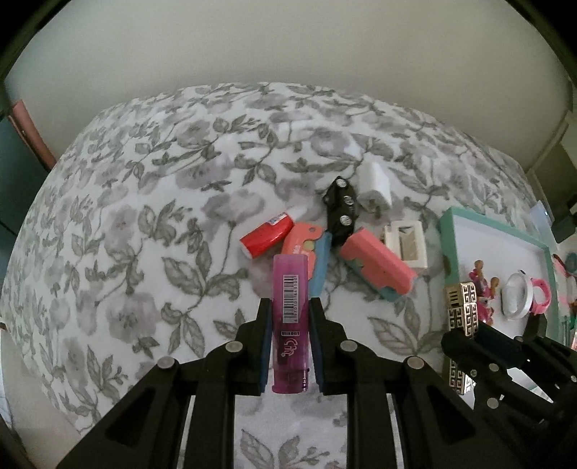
Operator: What would you say the width of the black toy car is?
Robot: Looks like 3.1 centimetres.
